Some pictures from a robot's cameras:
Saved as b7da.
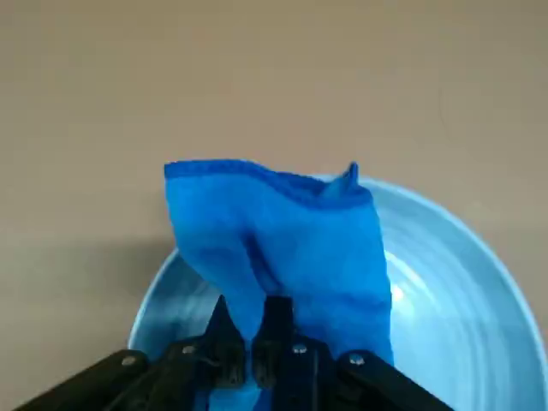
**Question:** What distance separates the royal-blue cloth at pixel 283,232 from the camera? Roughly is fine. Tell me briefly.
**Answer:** Estimated at 130 mm.

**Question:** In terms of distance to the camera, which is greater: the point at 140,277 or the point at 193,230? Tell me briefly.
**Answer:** I think the point at 140,277.

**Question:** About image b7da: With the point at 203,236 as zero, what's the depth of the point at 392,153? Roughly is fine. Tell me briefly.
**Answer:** The gap is 70 mm.

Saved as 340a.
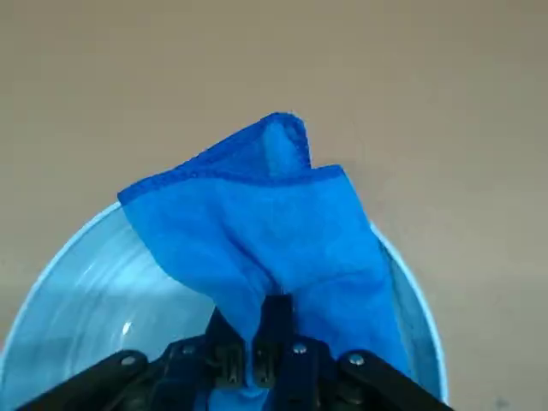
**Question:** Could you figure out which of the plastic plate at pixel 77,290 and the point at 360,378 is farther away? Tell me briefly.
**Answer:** The plastic plate at pixel 77,290 lies farther out.

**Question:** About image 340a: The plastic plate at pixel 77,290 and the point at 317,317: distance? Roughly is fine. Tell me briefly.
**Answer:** Approximately 119 mm.

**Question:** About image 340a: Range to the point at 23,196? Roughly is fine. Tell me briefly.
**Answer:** Its depth is about 189 mm.

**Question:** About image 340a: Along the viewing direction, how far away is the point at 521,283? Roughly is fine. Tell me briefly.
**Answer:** Depth: 188 mm.

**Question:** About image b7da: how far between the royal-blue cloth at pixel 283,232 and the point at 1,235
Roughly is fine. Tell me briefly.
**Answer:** Best guess: 169 mm.

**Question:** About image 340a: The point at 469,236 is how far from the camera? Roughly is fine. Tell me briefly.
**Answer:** Maybe 194 mm.

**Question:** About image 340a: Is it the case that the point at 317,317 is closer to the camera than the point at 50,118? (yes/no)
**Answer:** yes

